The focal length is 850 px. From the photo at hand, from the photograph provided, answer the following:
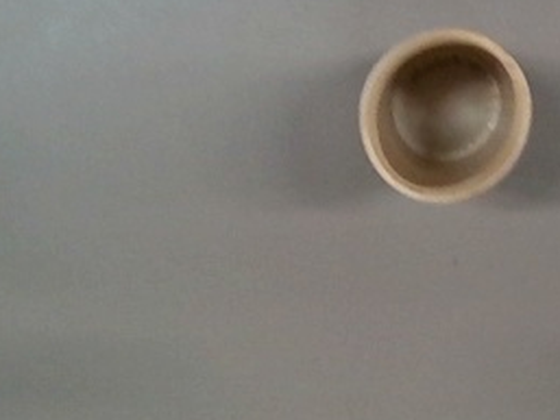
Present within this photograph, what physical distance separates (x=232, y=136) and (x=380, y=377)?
0.184m

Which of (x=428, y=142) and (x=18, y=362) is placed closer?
(x=428, y=142)

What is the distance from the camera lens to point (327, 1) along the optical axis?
0.522 meters

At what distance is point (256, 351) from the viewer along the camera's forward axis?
57.0 cm

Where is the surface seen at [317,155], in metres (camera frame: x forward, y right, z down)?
(0.540, 0.024, -0.035)

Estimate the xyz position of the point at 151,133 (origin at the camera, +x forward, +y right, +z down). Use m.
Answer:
(0.559, -0.079, -0.049)

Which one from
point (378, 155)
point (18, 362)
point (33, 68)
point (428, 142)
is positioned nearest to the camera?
point (378, 155)

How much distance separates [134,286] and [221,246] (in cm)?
6.4

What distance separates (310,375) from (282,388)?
0.070 feet

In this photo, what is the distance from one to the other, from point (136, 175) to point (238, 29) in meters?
0.115

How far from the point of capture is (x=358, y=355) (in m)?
0.557

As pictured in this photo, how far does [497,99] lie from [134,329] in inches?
11.10

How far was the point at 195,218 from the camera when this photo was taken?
1.848 ft

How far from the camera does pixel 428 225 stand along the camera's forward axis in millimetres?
533

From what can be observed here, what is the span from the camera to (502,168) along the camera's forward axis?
1.288 feet

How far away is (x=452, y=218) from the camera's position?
52.9cm

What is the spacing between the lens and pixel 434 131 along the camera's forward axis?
51.3 centimetres

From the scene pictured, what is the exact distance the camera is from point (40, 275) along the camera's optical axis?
23.27 inches

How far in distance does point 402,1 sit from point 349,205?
0.133 meters

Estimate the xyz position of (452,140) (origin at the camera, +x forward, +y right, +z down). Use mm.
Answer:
(512, 106, -43)

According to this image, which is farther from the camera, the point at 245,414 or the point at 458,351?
the point at 245,414

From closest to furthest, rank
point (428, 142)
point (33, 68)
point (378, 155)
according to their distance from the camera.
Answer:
point (378, 155), point (428, 142), point (33, 68)
